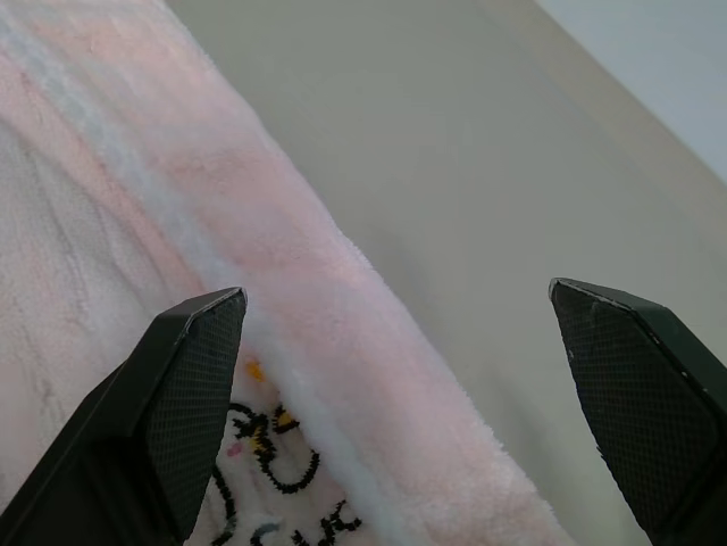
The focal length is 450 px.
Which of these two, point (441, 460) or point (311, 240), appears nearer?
point (441, 460)

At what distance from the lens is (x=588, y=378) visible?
8.8 centimetres

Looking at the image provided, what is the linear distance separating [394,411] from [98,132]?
0.134 metres

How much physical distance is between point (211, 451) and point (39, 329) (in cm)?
6.5

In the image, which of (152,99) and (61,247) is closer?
(61,247)

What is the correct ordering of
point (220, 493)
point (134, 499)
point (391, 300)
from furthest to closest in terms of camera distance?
point (391, 300), point (220, 493), point (134, 499)

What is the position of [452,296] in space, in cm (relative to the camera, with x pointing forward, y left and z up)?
(18.4, -3.8, -0.9)

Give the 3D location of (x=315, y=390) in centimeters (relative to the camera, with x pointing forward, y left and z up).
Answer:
(12.1, 1.2, -3.2)

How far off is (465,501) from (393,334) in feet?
0.157

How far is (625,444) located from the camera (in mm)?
76

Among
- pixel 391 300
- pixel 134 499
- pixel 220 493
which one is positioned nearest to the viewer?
pixel 134 499

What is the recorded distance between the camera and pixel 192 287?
13.2cm

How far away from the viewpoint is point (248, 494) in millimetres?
112

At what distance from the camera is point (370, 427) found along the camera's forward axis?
4.60 inches

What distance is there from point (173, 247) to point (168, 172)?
0.100 ft

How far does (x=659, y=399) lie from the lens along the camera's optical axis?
0.067 meters

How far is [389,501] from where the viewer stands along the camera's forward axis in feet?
0.354

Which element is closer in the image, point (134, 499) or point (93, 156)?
point (134, 499)

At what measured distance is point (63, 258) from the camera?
125 mm

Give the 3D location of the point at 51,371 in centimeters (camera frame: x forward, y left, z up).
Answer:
(10.8, 7.5, -2.4)

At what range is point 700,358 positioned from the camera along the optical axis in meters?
0.065

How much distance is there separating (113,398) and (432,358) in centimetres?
9.2

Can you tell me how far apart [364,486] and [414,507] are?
14 mm
